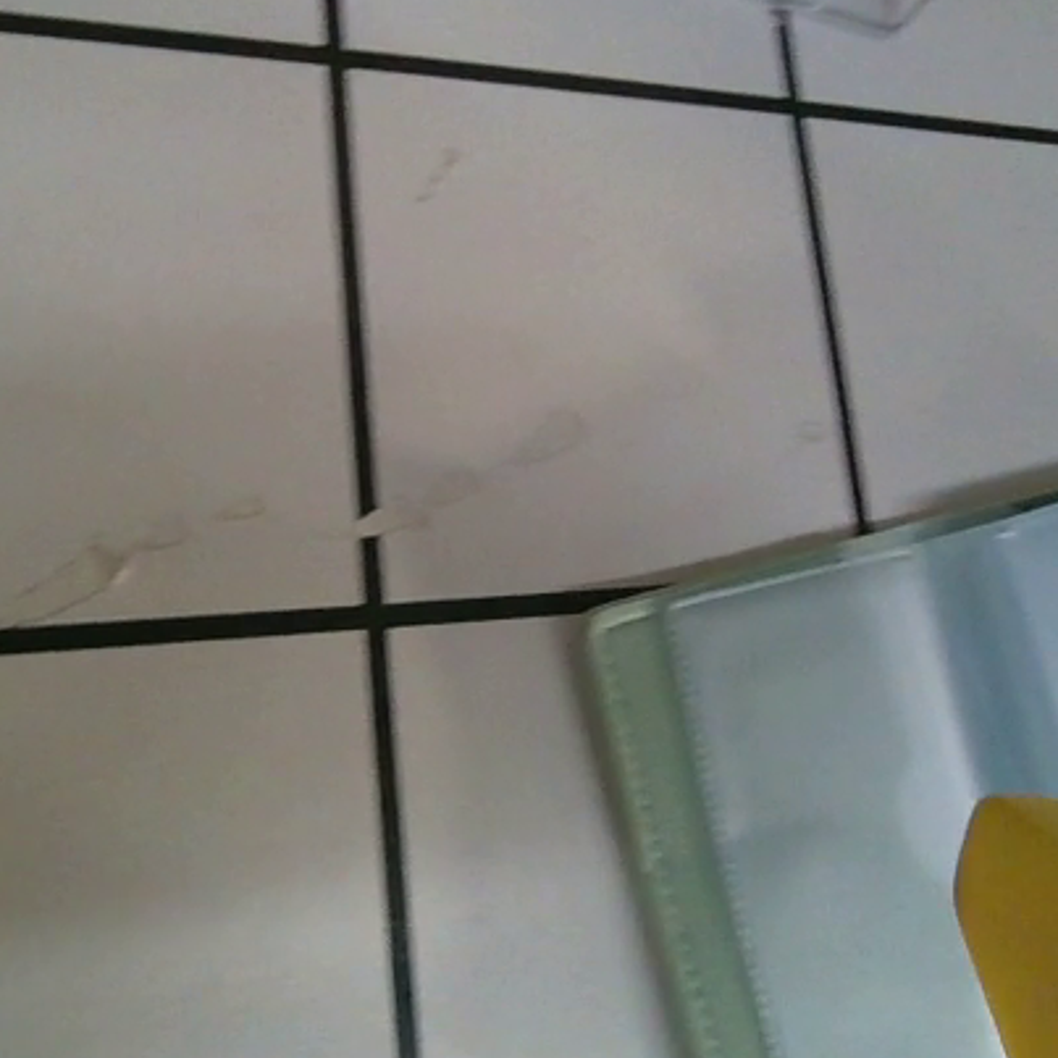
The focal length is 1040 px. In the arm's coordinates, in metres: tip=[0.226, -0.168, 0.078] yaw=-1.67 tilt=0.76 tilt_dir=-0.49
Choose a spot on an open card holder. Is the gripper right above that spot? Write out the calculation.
Open card holder: at (907, 739)
Going straight down, the gripper lands at: (282, 791)
Gap right in the picture ≈ 0.110 m
Gap up in the picture ≈ 0.008 m
Picture right, in the arm's axes = (cos(yaw), sin(yaw)) = (cos(-1.67), sin(-1.67)) = (-0.099, -0.995)
Picture up, in the arm's axes = (-sin(yaw), cos(yaw)) = (0.995, -0.099)
Move = gap right × picture right + gap up × picture up = 0.110 × (-0.099, -0.995) + 0.008 × (0.995, -0.099) = (-0.003, -0.110) m
Goal = tip + move = (0.226, -0.168) + (-0.003, -0.110) = (0.223, -0.278) m
Distance to move = √((-0.003)² + (-0.110)²) = 0.110 m
Lined up (within 0.02 m)? 0.110 ≥ 0.02, so no
